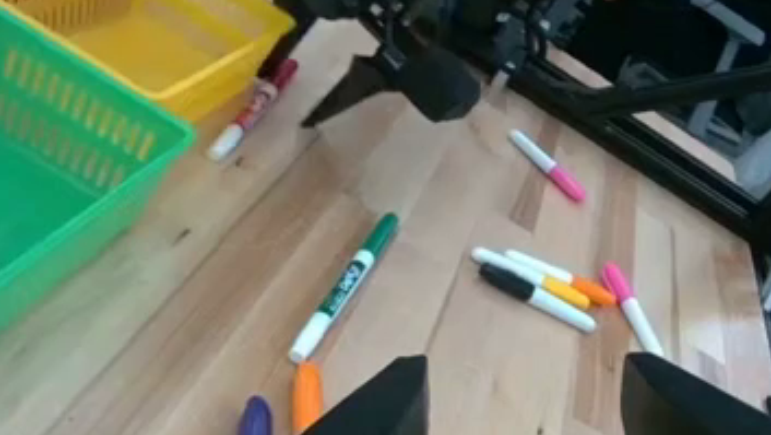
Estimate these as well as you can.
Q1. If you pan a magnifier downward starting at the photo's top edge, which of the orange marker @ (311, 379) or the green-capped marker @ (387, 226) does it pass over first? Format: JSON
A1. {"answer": "the green-capped marker"}

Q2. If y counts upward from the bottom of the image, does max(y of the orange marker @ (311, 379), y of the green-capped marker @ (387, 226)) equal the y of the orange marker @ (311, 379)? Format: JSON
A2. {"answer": "no"}

